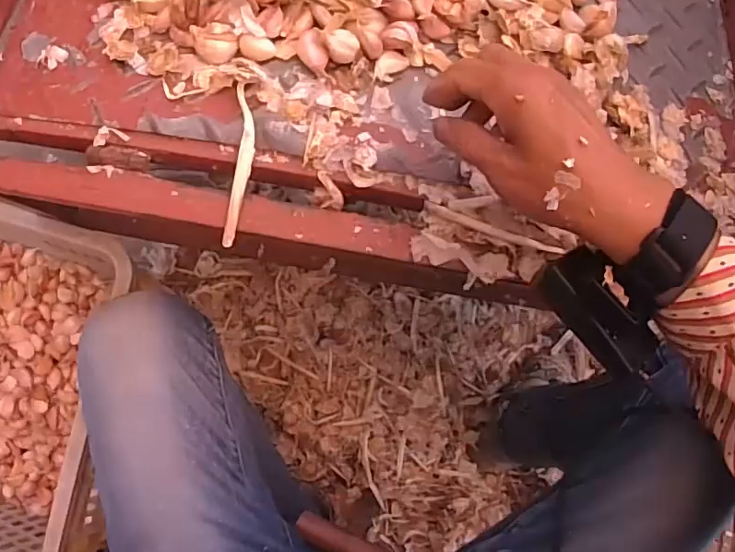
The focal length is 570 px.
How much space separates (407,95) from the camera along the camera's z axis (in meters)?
0.372

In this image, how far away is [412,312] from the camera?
0.691 metres

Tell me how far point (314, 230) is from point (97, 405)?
21.6 centimetres

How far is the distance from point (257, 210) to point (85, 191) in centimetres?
11.7

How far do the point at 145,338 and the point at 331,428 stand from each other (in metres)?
0.342

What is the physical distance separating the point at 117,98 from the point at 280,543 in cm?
36.1

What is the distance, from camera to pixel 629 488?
323 mm

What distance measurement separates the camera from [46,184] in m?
0.333

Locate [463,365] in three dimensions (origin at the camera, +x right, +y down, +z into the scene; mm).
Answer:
(119, 109, 680)

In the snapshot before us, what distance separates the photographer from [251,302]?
28.55 inches

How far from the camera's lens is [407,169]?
1.189 feet

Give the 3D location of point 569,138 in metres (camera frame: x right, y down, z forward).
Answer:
(0.094, -0.061, 0.243)

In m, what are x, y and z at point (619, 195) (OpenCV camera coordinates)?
(0.115, -0.034, 0.238)

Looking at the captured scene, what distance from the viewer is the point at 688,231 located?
0.740 feet

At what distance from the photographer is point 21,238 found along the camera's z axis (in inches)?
23.64

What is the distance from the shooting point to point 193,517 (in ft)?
1.245
